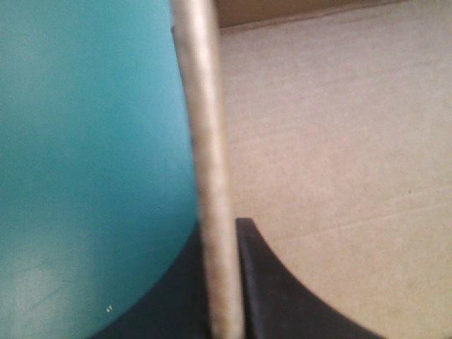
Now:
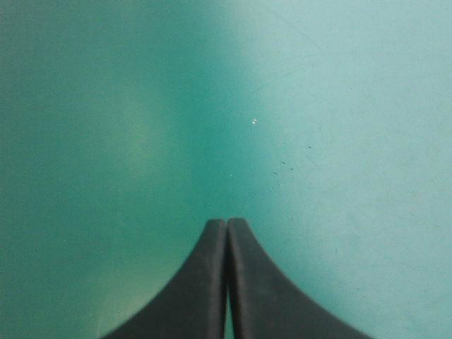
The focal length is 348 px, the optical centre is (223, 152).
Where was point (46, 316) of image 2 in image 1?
out of view
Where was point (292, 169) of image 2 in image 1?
out of view
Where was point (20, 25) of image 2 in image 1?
out of view
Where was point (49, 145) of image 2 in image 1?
out of view
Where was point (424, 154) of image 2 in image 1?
out of view
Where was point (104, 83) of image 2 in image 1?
out of view
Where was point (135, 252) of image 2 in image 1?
out of view
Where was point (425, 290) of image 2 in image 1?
out of view
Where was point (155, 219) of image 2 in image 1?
out of view
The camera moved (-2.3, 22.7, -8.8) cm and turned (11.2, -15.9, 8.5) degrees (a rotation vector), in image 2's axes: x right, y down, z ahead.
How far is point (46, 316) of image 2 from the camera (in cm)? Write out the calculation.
Same point in image 1: out of view, so can't triangulate
Estimated depth ≈ 33.7 cm
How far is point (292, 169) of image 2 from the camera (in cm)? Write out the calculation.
Same point in image 1: out of view, so can't triangulate
Estimated depth ≈ 33.3 cm
